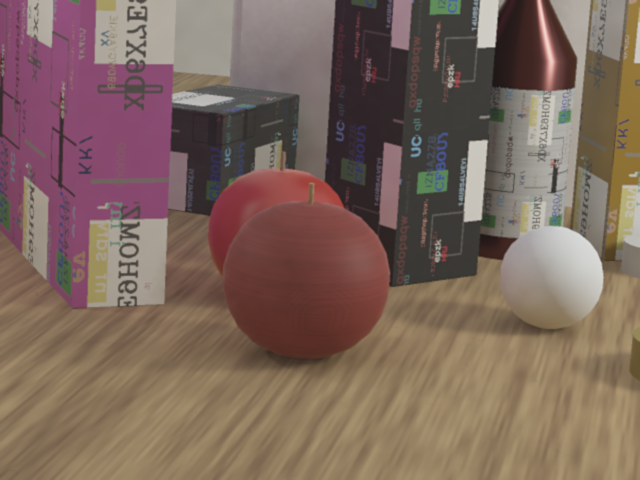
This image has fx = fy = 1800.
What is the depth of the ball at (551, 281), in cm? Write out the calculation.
Real size ≈ 5.4 cm
Edge pixels: (551, 226), (551, 328)
Apparent size = 328 − 226 = 102 px
Distance = focal length × real size ÷ apparent size = 1800 × 5.4 ÷ 102 = 95.3 cm
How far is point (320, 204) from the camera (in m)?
0.884
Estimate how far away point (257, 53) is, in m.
1.302
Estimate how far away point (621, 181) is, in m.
1.128
